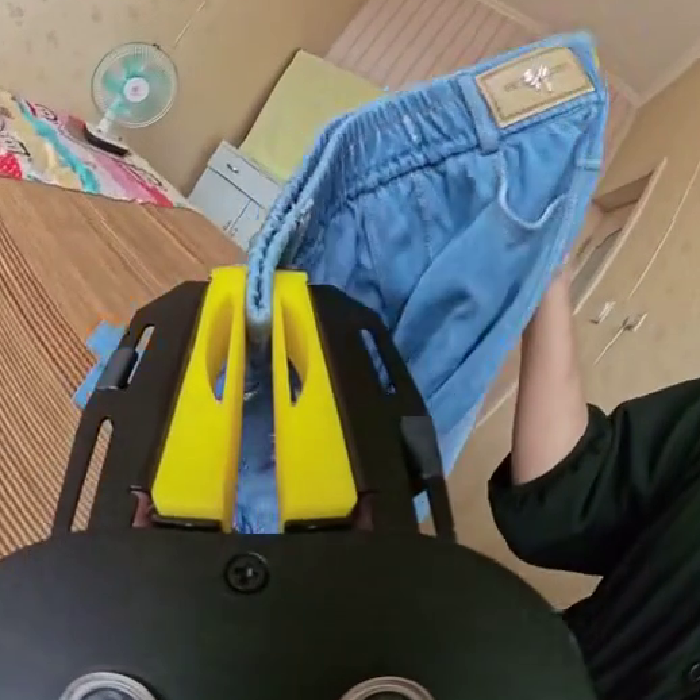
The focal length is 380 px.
Which one is less deep in the scene, the spot at pixel (362, 33) or the spot at pixel (315, 433)? Answer in JSON.
=> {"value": "spot at pixel (315, 433)"}
camera distance: the spot at pixel (360, 8) less than the spot at pixel (315, 388)? Answer in JSON.
=> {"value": false}
Looking at this photo, is the spot at pixel (393, 481) farther from the camera than the spot at pixel (283, 118)? Answer in JSON.
=> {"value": false}
Give the depth of the spot at pixel (35, 457) relative to the camera. Give it in cm. Answer in JSON.
=> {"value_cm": 27.2}
Not the pixel distance, the real one: how far is the spot at pixel (35, 457) from the spot at pixel (393, 481) in cm? Answer in JSON.
=> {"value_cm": 36.4}
